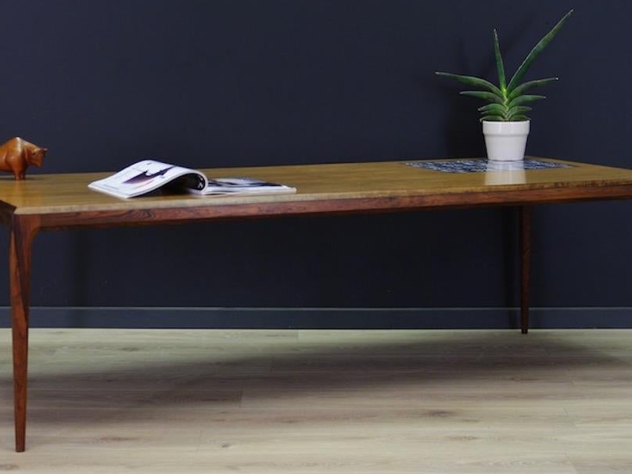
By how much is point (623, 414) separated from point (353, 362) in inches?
34.5

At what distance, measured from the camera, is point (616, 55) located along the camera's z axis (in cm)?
389

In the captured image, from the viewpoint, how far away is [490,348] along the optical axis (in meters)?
3.70

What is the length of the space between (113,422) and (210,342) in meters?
0.88

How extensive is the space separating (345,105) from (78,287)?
43.6 inches

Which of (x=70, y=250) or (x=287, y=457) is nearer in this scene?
(x=287, y=457)

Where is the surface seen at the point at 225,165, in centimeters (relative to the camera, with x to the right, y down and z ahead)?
(-31, -24, 391)

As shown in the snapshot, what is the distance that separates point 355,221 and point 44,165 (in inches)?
42.4

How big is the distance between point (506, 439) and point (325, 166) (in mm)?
1110

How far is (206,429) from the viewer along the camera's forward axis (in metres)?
2.86

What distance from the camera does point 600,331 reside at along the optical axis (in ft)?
13.0

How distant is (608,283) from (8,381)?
6.68 feet

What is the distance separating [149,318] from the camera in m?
3.96

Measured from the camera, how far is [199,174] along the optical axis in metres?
2.77

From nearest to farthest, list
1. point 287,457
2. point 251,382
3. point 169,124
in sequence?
1. point 287,457
2. point 251,382
3. point 169,124

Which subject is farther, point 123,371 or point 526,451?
point 123,371

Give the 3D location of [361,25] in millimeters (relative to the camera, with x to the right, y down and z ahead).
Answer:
(154, -714, 3873)

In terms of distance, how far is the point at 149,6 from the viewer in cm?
384

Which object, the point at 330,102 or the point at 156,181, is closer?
the point at 156,181

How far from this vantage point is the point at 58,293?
3.95 metres

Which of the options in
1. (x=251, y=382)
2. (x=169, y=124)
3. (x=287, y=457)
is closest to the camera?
(x=287, y=457)

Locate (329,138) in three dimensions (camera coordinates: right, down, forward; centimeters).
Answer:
(5, -33, 391)

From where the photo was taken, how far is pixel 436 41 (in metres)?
3.88
